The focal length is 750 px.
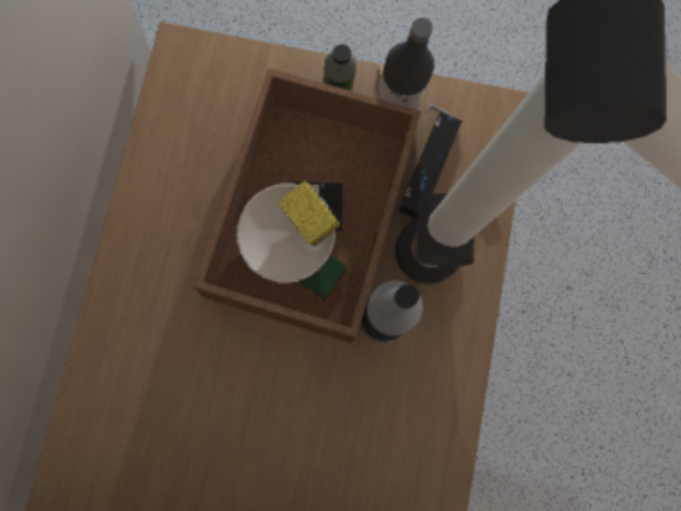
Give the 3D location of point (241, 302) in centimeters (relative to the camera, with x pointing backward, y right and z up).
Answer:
(-115.4, -15.4, -7.1)

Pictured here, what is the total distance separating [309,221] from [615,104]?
69.3 cm

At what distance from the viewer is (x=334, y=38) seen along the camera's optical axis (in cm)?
210.9

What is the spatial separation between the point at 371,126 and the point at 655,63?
2.570ft

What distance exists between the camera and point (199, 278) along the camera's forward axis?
3.773 ft

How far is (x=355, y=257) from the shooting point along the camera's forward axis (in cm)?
129.1

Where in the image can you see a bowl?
(278, 239)

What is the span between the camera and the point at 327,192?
1281 mm

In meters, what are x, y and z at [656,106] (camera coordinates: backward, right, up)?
(-0.548, 0.222, 0.105)

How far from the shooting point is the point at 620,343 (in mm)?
1991

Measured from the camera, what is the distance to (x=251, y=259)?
124.2 cm

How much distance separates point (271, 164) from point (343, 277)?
0.235m

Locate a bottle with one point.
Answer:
[409, 67]

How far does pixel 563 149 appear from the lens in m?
0.680

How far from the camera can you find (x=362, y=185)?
1316 mm

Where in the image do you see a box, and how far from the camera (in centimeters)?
[431,164], 129.4 centimeters
